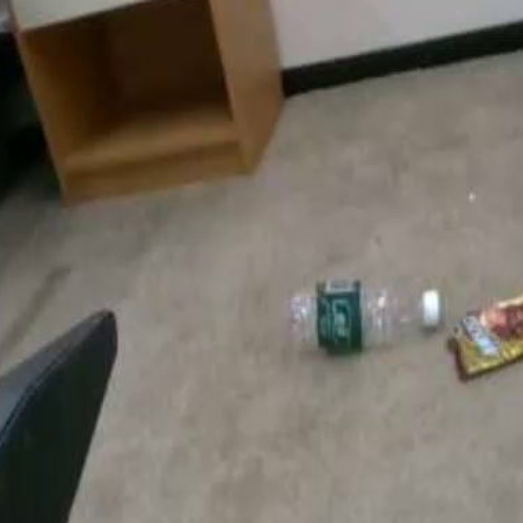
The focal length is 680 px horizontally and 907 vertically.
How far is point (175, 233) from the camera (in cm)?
117.5
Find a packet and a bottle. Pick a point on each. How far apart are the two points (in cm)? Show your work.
Packet: pixel (493, 336), depth ~ 77.4 cm
Bottle: pixel (342, 315), depth ~ 79.8 cm
Difference across the image ~ 17.3 cm
Depth difference = 79.8 - 77.4 = 2.4 cm
Distance = sqrt(difference across the image**2 + depth difference**2) = sqrt(17.3**2 + 2.4**2) = 17.5 cm
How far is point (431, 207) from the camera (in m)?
1.044
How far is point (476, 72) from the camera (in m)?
1.413
